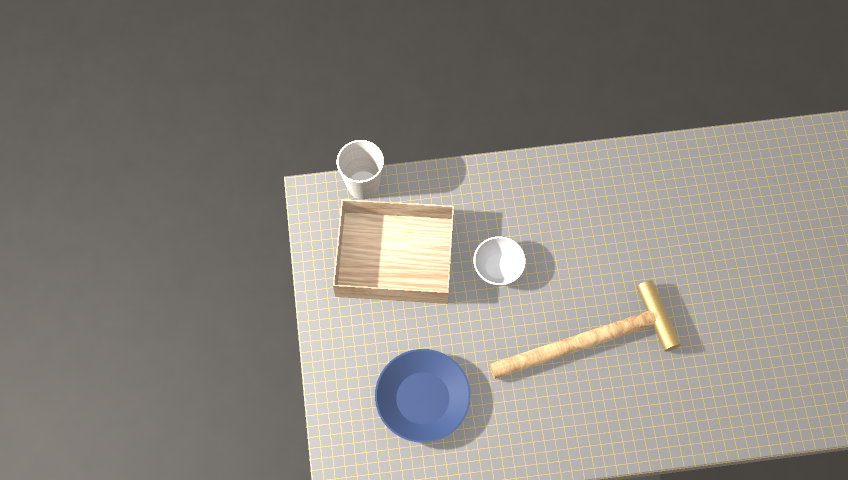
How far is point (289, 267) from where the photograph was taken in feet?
8.211

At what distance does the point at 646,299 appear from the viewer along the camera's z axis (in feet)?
5.909

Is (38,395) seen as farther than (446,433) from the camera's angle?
Yes

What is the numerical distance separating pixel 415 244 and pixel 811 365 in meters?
0.641

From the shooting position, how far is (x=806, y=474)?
233.1 centimetres

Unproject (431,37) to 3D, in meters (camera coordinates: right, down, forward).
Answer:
(0.018, -0.474, 2.716)

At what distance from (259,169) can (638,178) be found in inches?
39.23

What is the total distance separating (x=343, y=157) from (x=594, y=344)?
0.490m

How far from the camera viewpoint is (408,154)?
8.539ft

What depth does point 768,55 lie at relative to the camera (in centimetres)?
269.3

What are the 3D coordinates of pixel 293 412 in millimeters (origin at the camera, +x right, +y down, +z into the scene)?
(-268, 354, 2384)

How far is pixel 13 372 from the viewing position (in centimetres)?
241.9

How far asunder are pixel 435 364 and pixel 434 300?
0.339 feet

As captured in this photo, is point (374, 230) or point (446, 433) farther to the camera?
point (374, 230)

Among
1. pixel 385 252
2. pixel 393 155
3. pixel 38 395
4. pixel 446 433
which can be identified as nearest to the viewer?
pixel 446 433

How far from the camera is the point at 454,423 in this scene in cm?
173.3

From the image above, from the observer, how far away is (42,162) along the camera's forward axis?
2.600 m
